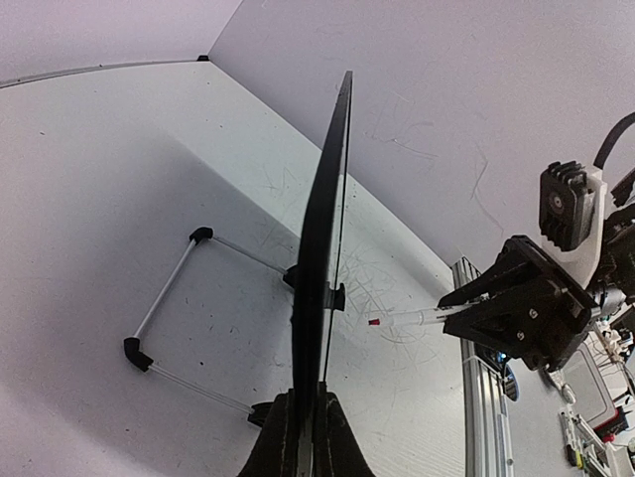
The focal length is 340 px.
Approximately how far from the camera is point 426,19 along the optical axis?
1.762 feet

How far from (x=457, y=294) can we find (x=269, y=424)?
177 millimetres

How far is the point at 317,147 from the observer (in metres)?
0.678

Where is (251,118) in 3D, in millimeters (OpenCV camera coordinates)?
(-103, -204, 577)

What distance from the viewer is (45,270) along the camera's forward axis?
19.7 centimetres

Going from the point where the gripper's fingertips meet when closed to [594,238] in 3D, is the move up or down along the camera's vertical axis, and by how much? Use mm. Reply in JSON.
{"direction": "up", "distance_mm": 48}

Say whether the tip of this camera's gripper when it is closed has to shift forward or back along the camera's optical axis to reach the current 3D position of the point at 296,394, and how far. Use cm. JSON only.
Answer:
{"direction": "back", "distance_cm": 1.9}

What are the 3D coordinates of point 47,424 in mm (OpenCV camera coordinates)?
(-156, 114, 135)

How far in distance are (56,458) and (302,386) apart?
0.595 feet

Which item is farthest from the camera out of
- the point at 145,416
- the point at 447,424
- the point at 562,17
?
the point at 562,17

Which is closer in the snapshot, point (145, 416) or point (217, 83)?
point (145, 416)

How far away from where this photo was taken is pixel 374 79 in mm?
616

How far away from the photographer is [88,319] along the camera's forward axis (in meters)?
0.199

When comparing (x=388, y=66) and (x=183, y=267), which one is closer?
(x=183, y=267)

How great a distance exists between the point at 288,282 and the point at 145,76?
401 millimetres

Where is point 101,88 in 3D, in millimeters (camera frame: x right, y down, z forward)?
(-283, -195, 372)

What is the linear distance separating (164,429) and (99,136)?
1.006ft

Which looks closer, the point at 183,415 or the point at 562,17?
the point at 183,415

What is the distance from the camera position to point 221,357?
0.250m

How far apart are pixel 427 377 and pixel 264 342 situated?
235 millimetres

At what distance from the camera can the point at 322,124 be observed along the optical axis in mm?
681

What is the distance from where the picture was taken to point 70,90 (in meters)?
0.332

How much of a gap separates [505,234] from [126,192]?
2.326 feet

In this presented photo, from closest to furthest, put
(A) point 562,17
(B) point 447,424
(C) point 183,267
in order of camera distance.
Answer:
(C) point 183,267, (B) point 447,424, (A) point 562,17

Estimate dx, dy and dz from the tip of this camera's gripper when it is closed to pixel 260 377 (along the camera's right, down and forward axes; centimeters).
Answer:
(-4.0, 6.7, 16.5)

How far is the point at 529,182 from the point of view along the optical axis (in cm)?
59.9

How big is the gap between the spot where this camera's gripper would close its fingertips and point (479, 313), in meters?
0.151
